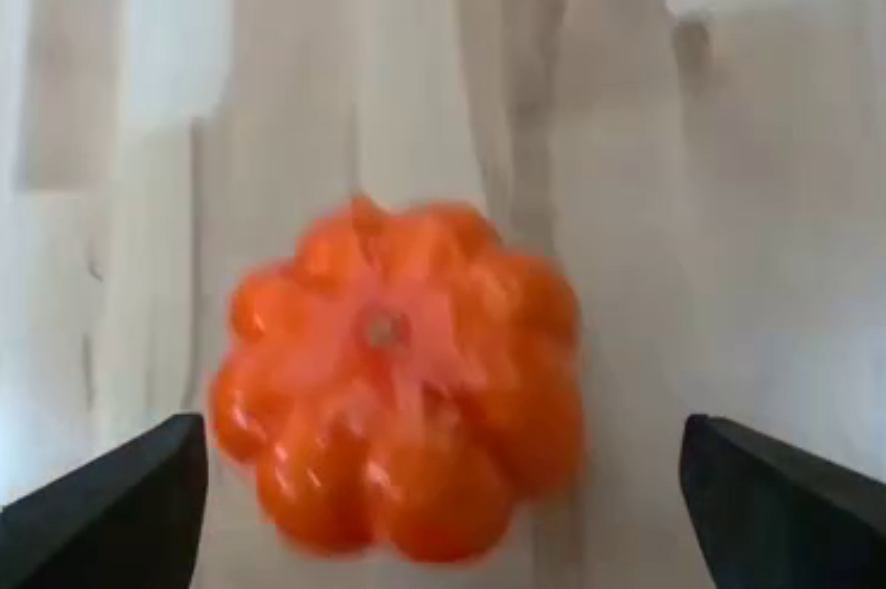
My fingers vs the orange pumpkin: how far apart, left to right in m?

left: 0.007 metres

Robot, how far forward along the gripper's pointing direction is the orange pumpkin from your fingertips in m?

around 0.034 metres

